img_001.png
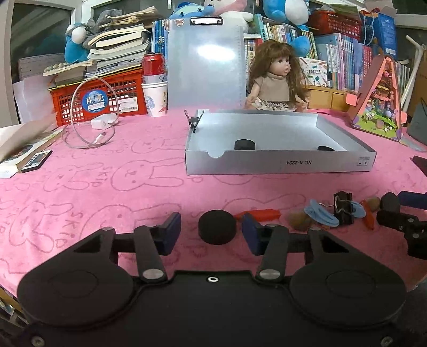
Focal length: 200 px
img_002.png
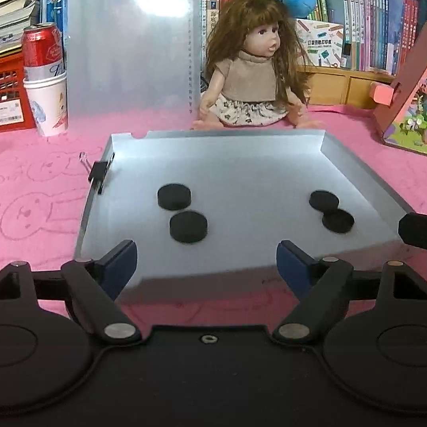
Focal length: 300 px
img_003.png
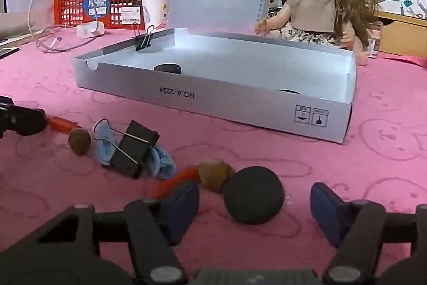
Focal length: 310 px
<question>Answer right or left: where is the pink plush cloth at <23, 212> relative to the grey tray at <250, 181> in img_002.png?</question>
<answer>Left.</answer>
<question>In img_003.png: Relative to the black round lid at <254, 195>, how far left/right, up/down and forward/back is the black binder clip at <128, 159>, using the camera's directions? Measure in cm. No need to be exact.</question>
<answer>8cm left / 1cm up / 2cm forward.</answer>
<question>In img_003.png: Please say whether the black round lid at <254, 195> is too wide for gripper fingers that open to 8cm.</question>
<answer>No.</answer>
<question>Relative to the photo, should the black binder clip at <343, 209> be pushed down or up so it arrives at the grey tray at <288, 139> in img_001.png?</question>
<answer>Up.</answer>
